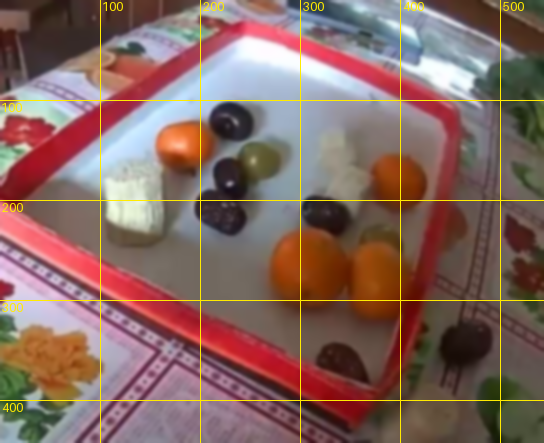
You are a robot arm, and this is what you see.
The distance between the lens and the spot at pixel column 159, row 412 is 18 centimeters.
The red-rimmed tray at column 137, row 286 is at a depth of 18 centimeters.
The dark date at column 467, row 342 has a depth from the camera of 23 centimeters.
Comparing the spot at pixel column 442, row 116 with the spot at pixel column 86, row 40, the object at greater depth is the spot at pixel column 86, row 40.
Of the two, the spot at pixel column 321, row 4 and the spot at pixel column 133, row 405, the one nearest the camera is the spot at pixel column 133, row 405.
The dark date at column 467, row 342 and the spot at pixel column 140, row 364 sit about 16 centimeters from each other.
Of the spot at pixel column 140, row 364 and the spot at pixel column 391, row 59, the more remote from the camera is the spot at pixel column 391, row 59.
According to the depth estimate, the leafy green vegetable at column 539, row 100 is 45 centimeters from the camera.
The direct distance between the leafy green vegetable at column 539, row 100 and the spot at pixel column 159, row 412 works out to 48 centimeters.
